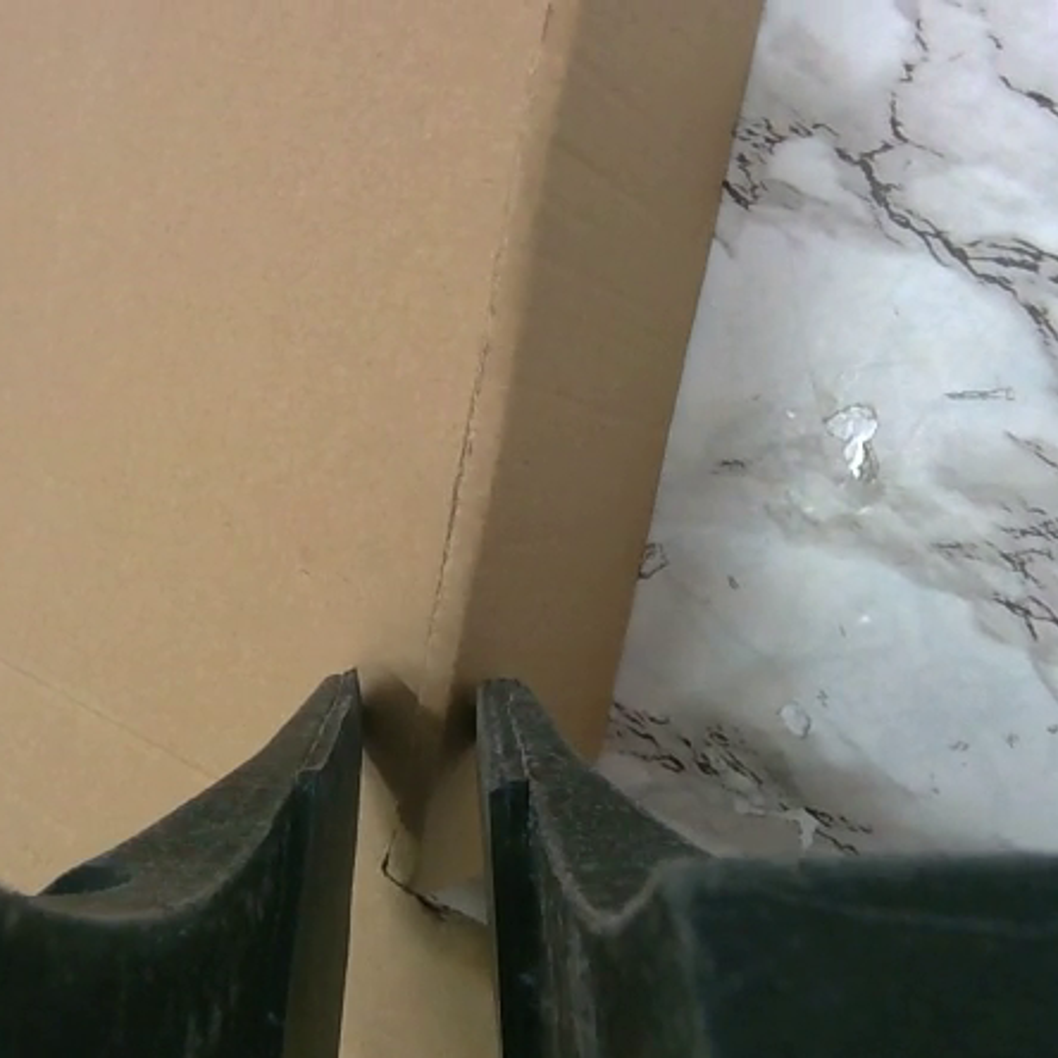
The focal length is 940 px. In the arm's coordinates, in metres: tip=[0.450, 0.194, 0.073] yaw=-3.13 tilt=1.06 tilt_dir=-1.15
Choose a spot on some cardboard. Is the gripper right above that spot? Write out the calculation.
Cardboard: at (249, 346)
Where the gripper would land: (423, 691)
Offset right in the picture ~ -0.036 m
Offset up in the picture ~ 0.060 m
Picture right, in the arm's axes = (cos(yaw), sin(yaw)) = (cos(-3.13), sin(-3.13)) = (-1.000, -0.012)
Picture up, in the arm's axes = (-sin(yaw), cos(yaw)) = (0.012, -1.000)
Move = offset right * picture right + offset up * picture up = -0.036 * (-1.000, -0.012) + 0.060 * (0.012, -1.000) = (0.037, -0.060) m
Goal = tip + move = (0.450, 0.194) + (0.037, -0.060) = (0.487, 0.134) m
Distance to move = sqrt(0.037**2 + (-0.060)**2) = 0.070 m
Lined up (within 0.02 m)? 0.070 >= 0.02, so no
